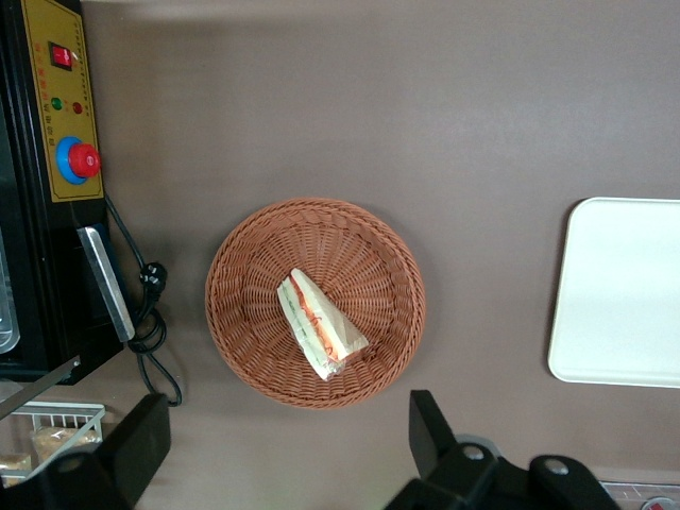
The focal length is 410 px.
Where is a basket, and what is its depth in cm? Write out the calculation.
Position in the image: (359, 262)
Endpoints: (206, 303), (424, 303)
Size in pixels = 424 - 206 = 218 px
True size ~ 28.8 cm
Depth = focal length * true size / size in pixels = 410 * 28.8 / 218 = 54.2 cm
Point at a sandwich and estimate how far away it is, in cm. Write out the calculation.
Position in the image: (329, 339)
Endpoints: (296, 339), (333, 304)
Size in pixels = sqrt((333 - 296)**2 + (339 - 304)**2) = 51 px
True size ~ 6.6 cm
Depth = focal length * true size / size in pixels = 410 * 6.6 / 51 = 53.1 cm
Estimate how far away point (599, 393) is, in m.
0.60
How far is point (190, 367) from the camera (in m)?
0.64
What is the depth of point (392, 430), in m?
0.64
